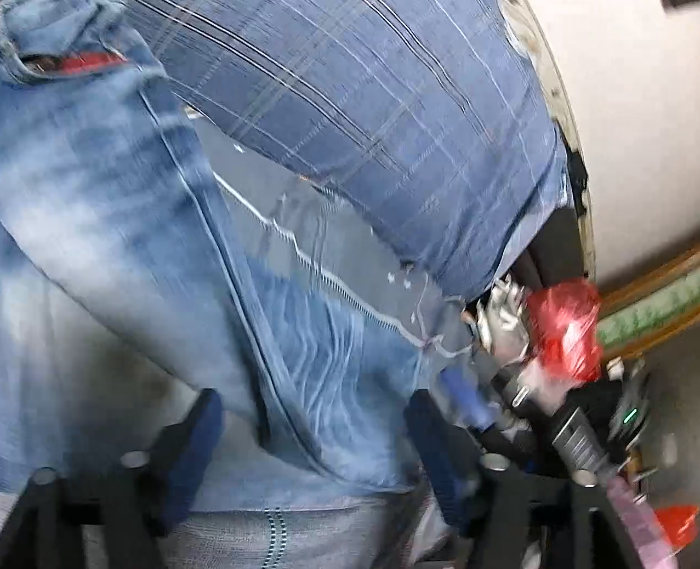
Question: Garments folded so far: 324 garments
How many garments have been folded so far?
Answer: So far, 324 garments have been folded.

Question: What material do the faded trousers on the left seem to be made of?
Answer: They seem to be made of denim.

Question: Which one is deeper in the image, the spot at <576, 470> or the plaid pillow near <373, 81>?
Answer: the plaid pillow near <373, 81>

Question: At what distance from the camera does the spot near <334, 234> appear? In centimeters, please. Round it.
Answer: 45 centimetres

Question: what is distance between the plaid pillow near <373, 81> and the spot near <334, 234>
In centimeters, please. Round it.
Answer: 23 centimetres

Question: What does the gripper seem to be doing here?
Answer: Handling or folding clothing

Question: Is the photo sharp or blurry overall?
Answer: Somewhat blurry

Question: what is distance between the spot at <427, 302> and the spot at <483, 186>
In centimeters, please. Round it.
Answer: 25 centimetres

